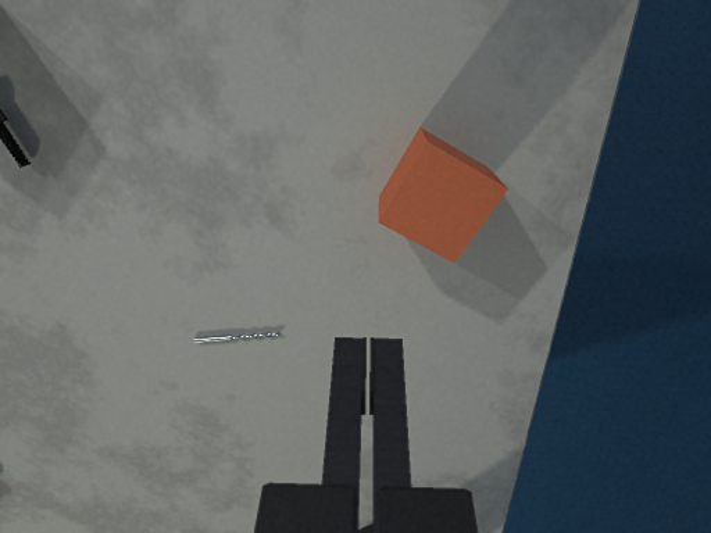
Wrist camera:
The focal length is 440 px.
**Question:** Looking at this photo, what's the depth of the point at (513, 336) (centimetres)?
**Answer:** 26.2cm.

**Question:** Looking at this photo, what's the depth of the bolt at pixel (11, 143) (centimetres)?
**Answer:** Estimated at 22.1cm.

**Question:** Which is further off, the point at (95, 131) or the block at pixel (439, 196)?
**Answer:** The point at (95, 131) is the more distant one.

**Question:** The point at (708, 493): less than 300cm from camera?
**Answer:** yes

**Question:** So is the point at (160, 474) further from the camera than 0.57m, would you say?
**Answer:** no

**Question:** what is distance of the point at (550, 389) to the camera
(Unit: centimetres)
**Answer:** It's roughly 114.6cm from the lens.

